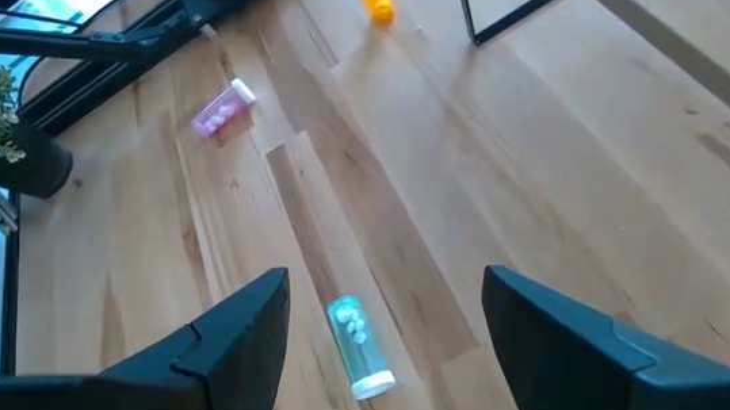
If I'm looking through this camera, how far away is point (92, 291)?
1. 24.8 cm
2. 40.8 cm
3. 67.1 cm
2.
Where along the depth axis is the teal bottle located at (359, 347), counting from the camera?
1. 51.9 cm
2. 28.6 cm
2.
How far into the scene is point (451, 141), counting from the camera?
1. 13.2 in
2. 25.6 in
1.
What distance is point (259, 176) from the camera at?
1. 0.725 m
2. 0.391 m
2.
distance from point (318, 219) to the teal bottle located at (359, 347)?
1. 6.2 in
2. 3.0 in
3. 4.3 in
3.
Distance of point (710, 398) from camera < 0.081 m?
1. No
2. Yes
2.
